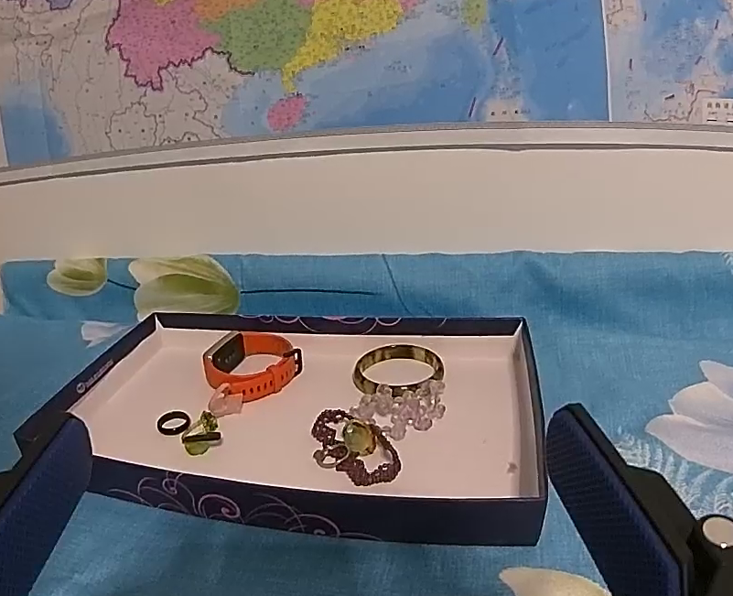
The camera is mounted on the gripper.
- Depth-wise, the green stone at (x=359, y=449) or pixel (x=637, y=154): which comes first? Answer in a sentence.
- Between the green stone at (x=359, y=449) and pixel (x=637, y=154), the lens is nearest to the green stone at (x=359, y=449).
